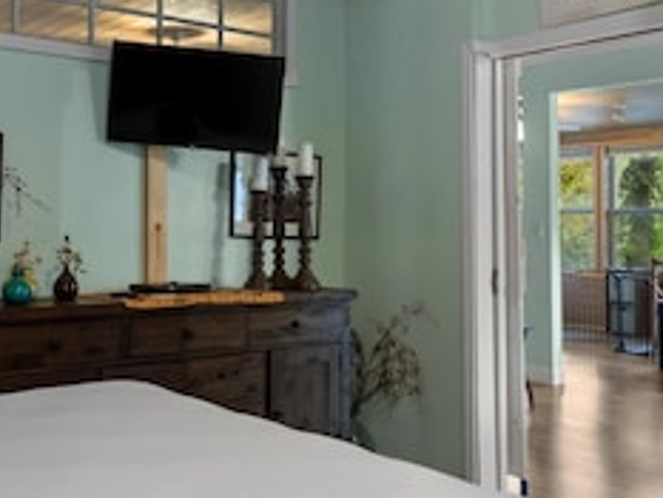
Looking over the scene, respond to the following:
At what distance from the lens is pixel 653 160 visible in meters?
9.43

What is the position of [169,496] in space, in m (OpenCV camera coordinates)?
(-0.22, 0.35, 1.14)

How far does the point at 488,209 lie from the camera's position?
11.7 ft

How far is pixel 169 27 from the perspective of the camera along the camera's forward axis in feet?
12.1

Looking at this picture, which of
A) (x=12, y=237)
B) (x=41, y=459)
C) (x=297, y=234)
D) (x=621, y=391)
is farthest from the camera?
(x=621, y=391)

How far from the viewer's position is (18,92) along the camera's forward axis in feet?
10.5

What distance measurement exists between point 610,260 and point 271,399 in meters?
7.40

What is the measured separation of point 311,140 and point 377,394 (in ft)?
4.24

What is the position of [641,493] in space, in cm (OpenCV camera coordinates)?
(145, 114, 374)

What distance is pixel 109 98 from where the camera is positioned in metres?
3.36

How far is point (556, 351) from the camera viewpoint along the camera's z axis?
672cm

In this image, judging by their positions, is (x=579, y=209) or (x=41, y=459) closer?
(x=41, y=459)

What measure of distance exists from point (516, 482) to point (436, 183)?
1405 mm

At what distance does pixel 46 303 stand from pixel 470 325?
5.76 feet

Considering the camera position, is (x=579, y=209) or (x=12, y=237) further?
(x=579, y=209)

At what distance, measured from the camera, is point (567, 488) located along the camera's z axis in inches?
152

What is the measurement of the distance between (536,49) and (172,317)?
72.7 inches

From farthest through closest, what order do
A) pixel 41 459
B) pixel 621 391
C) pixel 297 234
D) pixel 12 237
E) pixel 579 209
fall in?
pixel 579 209 > pixel 621 391 > pixel 297 234 > pixel 12 237 > pixel 41 459

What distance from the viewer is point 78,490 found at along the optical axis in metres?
1.18

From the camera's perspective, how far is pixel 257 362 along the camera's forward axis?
10.8 ft

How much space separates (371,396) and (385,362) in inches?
7.8

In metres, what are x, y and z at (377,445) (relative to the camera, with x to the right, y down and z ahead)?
(0.23, 0.97, 4.01)
